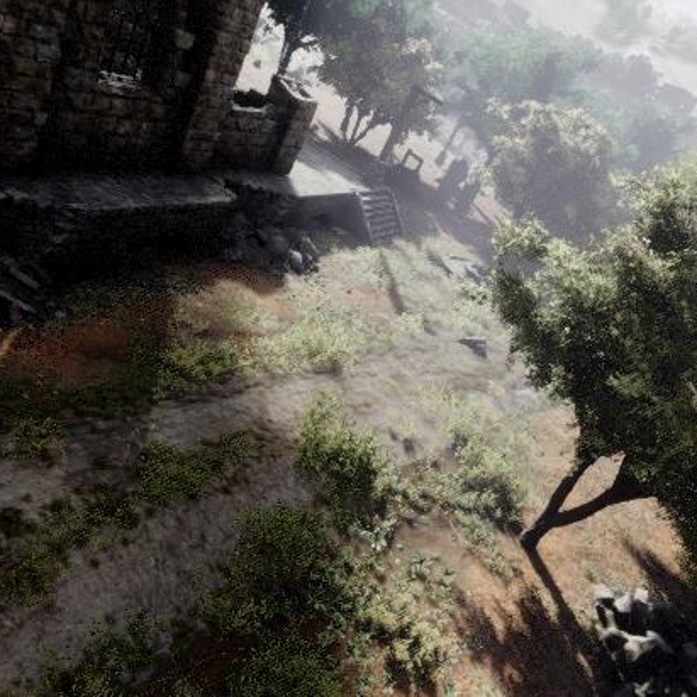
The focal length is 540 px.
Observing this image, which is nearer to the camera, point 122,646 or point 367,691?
point 122,646

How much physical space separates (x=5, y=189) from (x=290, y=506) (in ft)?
26.5

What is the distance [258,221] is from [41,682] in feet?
43.7

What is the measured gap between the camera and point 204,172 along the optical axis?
15.9 meters

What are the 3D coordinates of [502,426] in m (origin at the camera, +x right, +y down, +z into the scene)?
(4.26, 2.04, 14.94)

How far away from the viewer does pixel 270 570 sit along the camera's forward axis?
26.3ft

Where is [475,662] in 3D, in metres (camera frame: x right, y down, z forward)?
(1.92, 4.55, 8.55)

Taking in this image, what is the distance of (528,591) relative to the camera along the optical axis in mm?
10209

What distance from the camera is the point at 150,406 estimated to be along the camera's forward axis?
9634 millimetres

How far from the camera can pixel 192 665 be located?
684cm

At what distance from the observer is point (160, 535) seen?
7853 mm

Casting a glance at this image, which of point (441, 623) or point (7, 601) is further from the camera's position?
point (441, 623)

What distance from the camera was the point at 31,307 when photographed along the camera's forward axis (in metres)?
10.3

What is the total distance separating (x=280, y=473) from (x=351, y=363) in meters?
4.43

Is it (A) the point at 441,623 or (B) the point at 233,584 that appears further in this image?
(A) the point at 441,623

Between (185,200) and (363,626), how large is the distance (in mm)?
10287

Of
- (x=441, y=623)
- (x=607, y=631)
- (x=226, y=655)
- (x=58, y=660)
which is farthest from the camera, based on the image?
(x=607, y=631)

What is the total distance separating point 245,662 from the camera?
7126 mm

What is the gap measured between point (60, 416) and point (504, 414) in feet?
36.5

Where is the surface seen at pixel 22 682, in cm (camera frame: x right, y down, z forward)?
(-313, 318, 596)

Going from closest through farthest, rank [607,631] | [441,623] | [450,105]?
1. [441,623]
2. [607,631]
3. [450,105]

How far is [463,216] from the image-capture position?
117 feet

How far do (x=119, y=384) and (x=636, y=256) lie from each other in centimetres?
856
